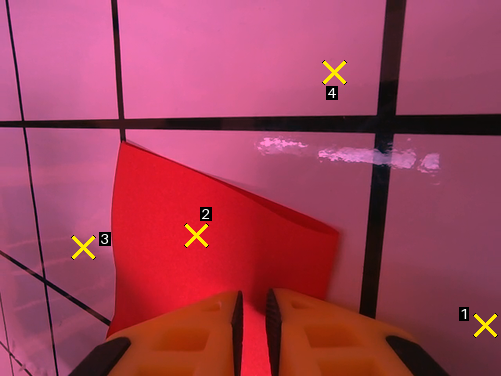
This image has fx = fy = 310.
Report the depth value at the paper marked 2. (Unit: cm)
10.8 cm
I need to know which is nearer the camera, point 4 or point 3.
point 4
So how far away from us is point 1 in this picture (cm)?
6.3 cm
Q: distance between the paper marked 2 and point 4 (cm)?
6.8 cm
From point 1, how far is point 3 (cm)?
16.7 cm
